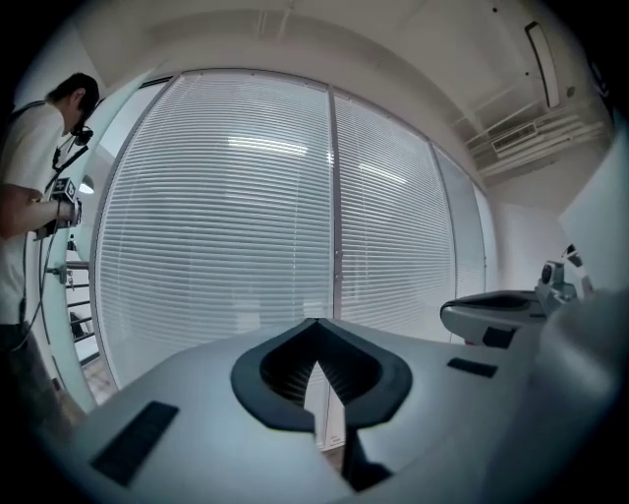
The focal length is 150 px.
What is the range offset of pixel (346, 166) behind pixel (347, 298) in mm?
Approximately 93 millimetres

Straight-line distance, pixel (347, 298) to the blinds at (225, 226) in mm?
Approximately 552 millimetres

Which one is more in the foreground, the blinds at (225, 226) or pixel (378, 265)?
The blinds at (225, 226)

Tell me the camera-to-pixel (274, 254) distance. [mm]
Approximately 536 millimetres

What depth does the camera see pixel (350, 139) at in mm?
Approximately 727 millimetres

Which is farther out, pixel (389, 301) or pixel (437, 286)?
Pixel (437, 286)

